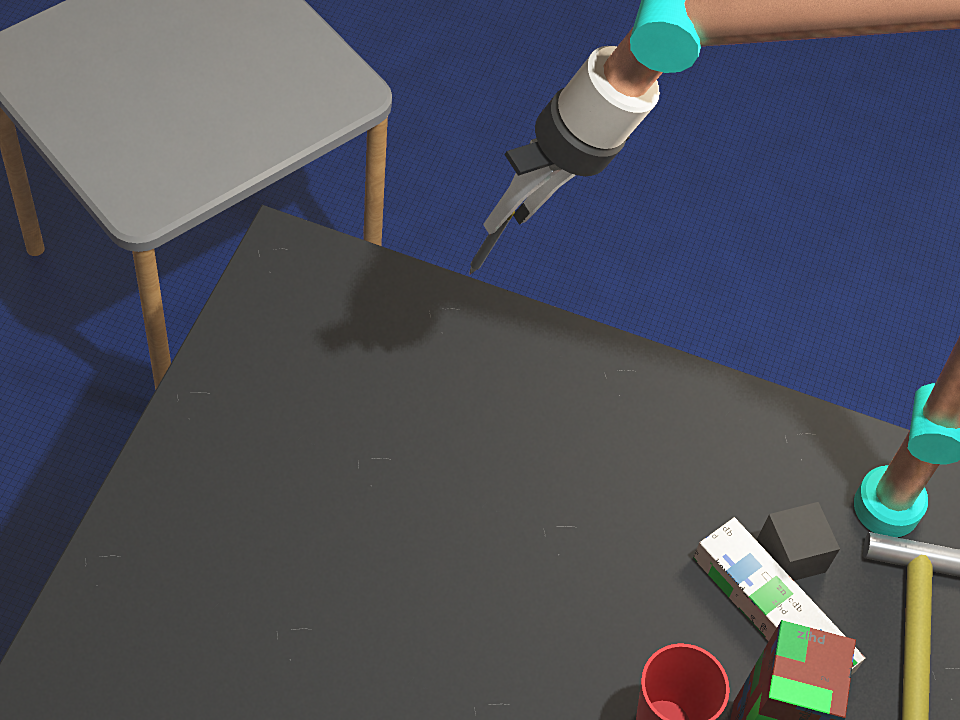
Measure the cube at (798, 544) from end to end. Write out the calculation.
Actual size: about 7.4 cm
Opposite edges: (783, 511), (813, 575)
Size in the image = sqrt((813 - 783)^2 + (575 - 511)^2) = 71 px
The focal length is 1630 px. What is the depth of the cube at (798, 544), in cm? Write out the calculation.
Depth = focal length * actual size / size in the image = 1630 * 7.4 / 71 = 169.9 cm
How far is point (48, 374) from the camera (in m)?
2.47
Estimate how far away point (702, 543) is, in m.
1.62
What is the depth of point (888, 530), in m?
1.66
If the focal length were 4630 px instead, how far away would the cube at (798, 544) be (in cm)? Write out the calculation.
Depth = focal length * actual size / size in the image = 4630 * 7.4 / 71 = 482.6 cm
